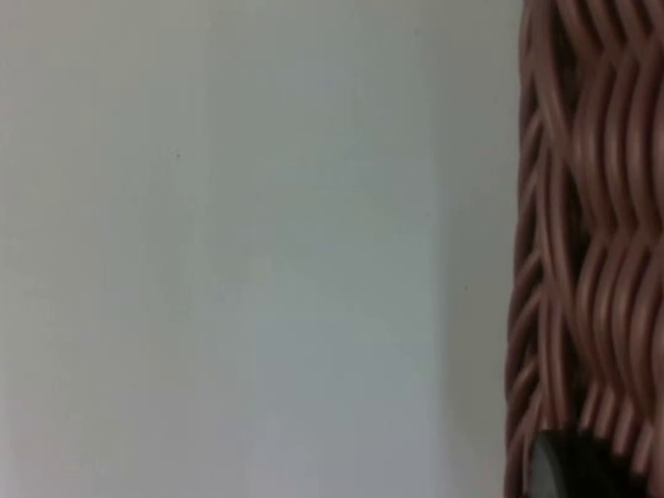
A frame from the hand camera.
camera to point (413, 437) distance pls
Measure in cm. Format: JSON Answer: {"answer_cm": 28.8}
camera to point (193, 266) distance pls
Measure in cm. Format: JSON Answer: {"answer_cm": 24.8}
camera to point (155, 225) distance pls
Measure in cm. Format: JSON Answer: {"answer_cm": 24.2}
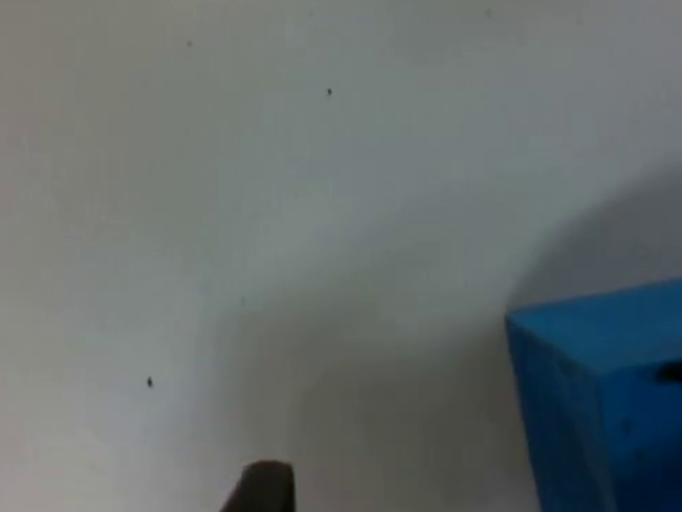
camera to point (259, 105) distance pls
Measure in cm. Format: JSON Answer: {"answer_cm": 13.6}
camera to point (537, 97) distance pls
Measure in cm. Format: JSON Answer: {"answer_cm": 13.6}
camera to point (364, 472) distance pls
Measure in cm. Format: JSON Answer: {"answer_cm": 13.9}
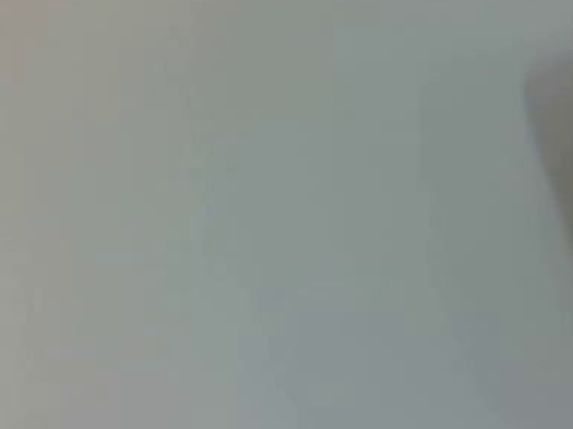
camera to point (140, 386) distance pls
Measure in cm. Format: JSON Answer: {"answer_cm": 46.4}
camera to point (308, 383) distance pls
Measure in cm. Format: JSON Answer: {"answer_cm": 46.0}
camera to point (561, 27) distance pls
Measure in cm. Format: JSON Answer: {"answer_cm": 65.7}
